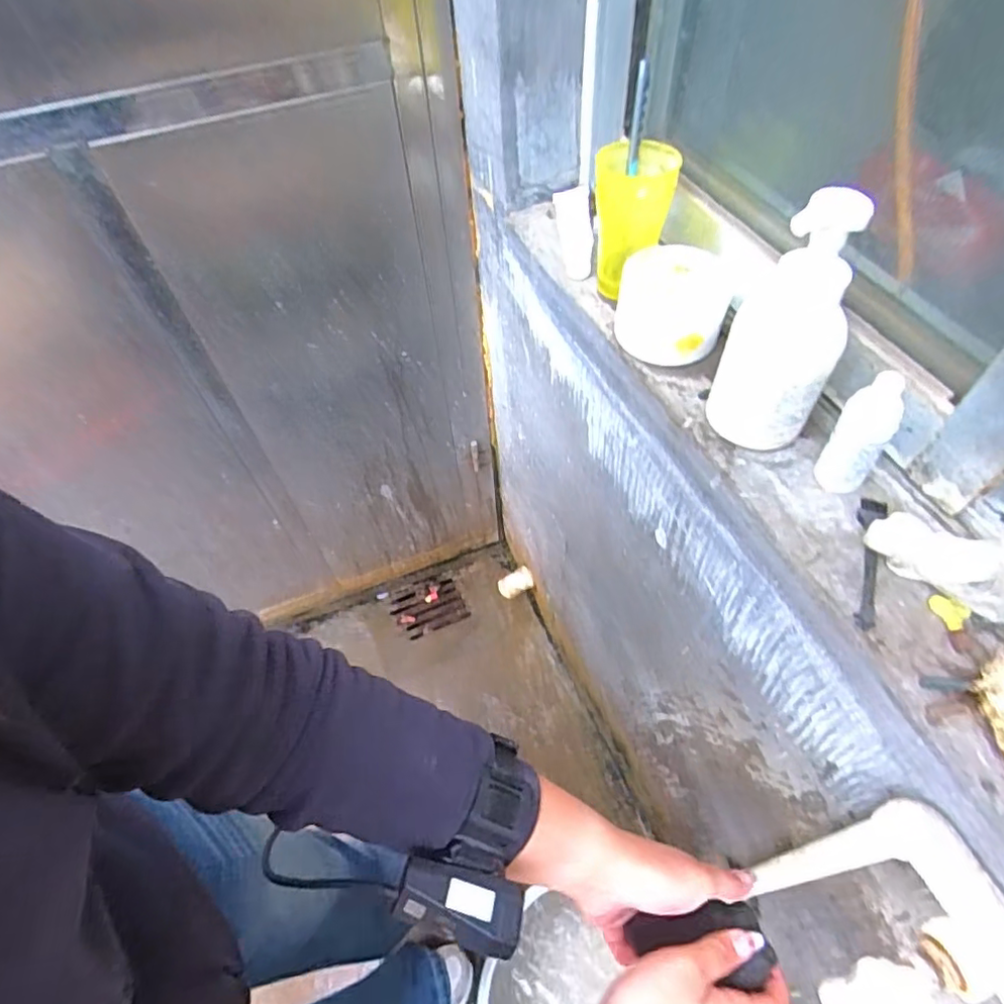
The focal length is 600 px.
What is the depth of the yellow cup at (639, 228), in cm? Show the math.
Edges: (621, 139), (615, 302)
Real span ≈ 16.3 cm
Span in the image = sqrt((621 - 615)^2 + (302 - 139)^2) = 163 px
Distance = focal length * real span / span in the image = 600 * 16.3 / 163 = 60.0 cm
